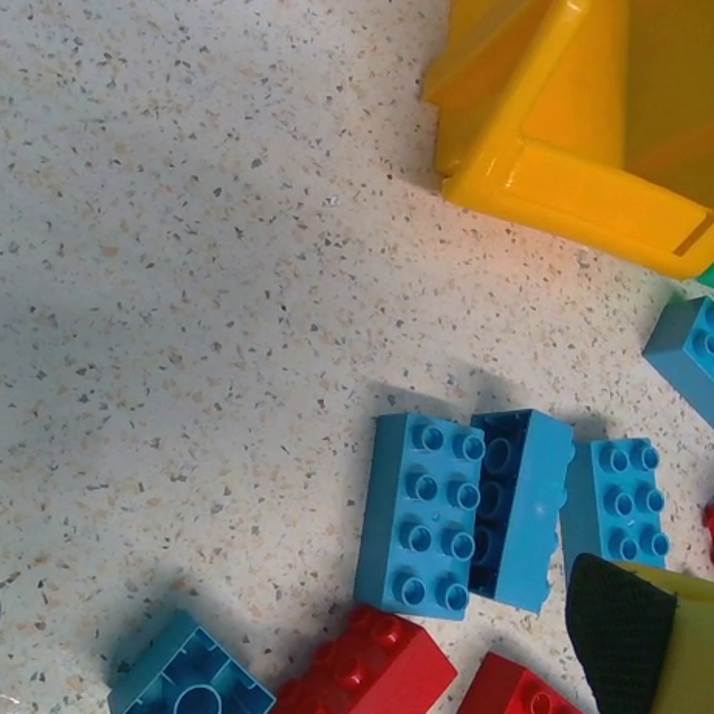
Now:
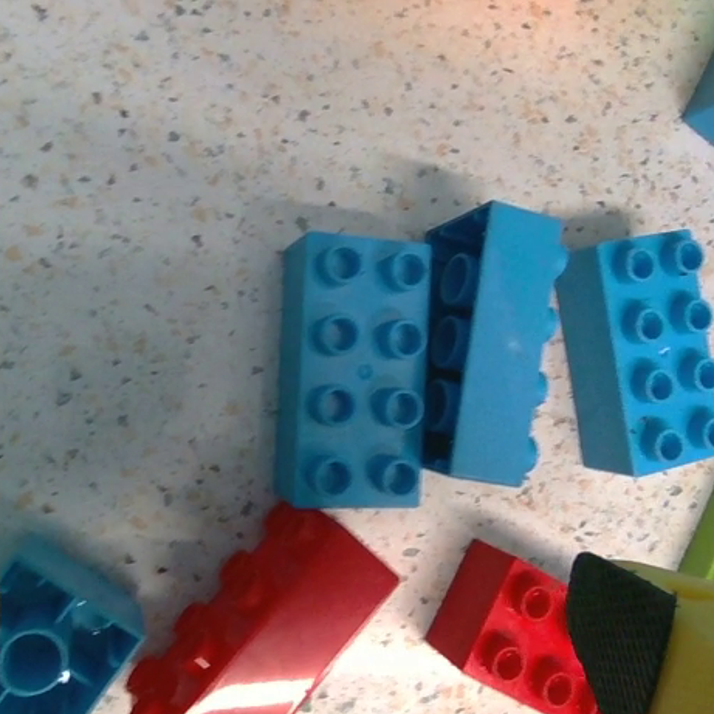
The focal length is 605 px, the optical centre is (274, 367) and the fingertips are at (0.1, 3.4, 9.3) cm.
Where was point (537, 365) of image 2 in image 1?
[554, 525]
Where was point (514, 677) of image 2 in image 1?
out of view
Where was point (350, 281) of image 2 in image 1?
[435, 451]
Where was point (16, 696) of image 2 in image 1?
out of view
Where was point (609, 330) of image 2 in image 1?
[595, 503]
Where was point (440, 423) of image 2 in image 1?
[483, 560]
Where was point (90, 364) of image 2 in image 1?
[238, 485]
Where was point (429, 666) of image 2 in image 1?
out of view
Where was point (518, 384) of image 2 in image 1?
[541, 538]
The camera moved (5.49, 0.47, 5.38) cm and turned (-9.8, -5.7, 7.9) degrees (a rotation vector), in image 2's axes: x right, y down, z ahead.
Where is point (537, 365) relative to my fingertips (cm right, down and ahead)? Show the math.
Same point in image 1: (554, 525)
Lens distortion: small
With the camera's turn undone = (554, 525) rotated by (9.8, 5.7, -7.9) degrees = (636, 379)
Shift in x = 636 - 537 = 99 px
Pixels from centre = 636 - 274 = 362 px
Depth = (focal length × move right - pixels from centre × move ahead) / shift = (605 × 5.49 - 362 × 5.38) / 99 = (3321.45 - 1947.56) / 99 = 1373.89 / 99 = 13.9 cm
Right of the camera = (x - centre x) × depth / focal length = (537 - 274) × 13.9 / 605 = 6.0 cm
Down from the camera = (y - centre y) × depth / focal length = (365 - 367) × 13.9 / 605 = 0.0 cm
Offset = (right, down, depth) - fingertips = (6.0, 0.0, 13.9) - (0.1, 3.4, 9.3) = (5.9, -3.4, 4.6) cm
If I closed now, would that point be between the fingertips? no
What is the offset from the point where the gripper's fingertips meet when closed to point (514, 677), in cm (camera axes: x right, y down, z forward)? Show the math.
Same point in image 1: out of view, so can't triangulate
Depth by eye ≈ 14.7 cm
Right of the camera = (x - centre x) × depth / focal length = (514 - 274) × 14.7 / 605 = 5.8 cm
Down from the camera = (y - centre y) × depth / focal length = (677 - 367) × 14.7 / 605 = 7.5 cm
Offset = (right, down, depth) - fingertips = (5.8, 7.5, 14.7) - (0.1, 3.4, 9.3) = (5.7, 4.1, 5.4) cm
If I closed now, would that point be between the fingertips? no
